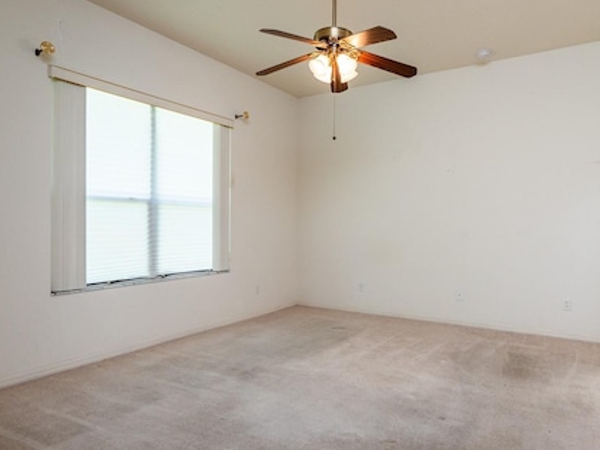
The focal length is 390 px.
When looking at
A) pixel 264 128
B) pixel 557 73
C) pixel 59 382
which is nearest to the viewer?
pixel 59 382

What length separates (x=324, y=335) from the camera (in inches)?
159

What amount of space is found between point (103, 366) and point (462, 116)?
14.1 ft

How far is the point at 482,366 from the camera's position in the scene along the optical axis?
2.94 meters

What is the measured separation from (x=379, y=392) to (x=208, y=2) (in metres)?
3.33

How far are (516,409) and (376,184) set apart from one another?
10.6 ft

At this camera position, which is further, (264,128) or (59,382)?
(264,128)

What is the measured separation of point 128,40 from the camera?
3770mm

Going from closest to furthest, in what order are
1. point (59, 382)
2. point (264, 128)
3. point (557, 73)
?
1. point (59, 382)
2. point (557, 73)
3. point (264, 128)

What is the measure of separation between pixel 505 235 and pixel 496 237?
0.30ft

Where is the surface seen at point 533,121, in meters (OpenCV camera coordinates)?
(2.50, -1.10, 3.79)

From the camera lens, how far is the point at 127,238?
383 centimetres

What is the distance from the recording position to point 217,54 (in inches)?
172

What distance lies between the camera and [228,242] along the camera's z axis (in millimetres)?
4700

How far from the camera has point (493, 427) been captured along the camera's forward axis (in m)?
2.02

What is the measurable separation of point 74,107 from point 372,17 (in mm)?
2559

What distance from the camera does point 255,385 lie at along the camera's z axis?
2.85 metres

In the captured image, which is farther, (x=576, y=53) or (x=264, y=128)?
(x=264, y=128)

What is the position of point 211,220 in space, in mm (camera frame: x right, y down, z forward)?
(-952, -49, 4587)

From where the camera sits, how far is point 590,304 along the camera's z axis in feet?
11.3

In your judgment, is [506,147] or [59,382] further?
[506,147]

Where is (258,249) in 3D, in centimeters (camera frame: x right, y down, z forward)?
(-48, 33, 508)

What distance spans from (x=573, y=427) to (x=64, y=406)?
309 cm
